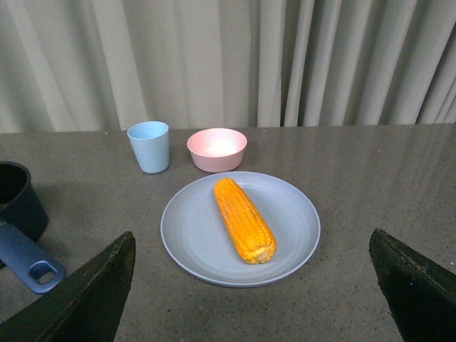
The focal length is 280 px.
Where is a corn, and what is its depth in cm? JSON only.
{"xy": [252, 238], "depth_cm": 34.7}
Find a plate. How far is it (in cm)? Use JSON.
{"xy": [195, 238], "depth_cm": 40.1}
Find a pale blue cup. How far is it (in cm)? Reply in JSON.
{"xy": [154, 160], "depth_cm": 53.2}
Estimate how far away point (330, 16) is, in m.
0.564
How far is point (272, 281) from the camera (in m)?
0.324
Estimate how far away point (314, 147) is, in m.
0.628
